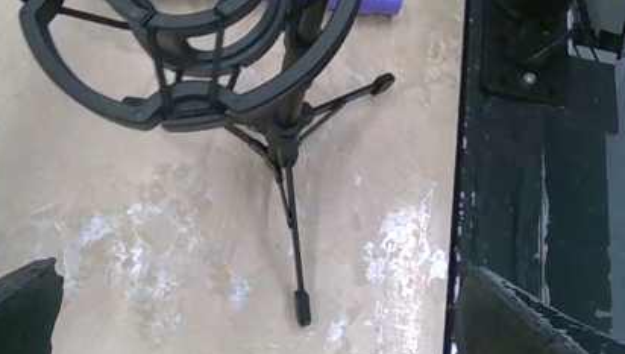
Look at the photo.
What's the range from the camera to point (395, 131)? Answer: 492mm.
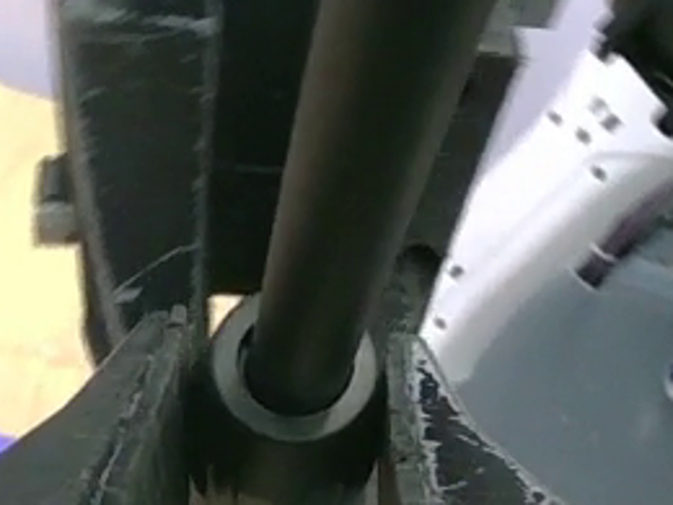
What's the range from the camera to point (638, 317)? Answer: 925mm.
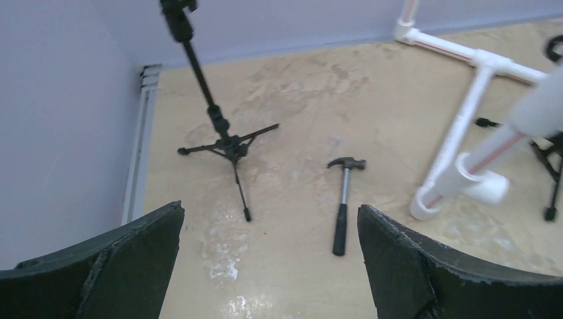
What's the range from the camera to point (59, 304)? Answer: 65mm.
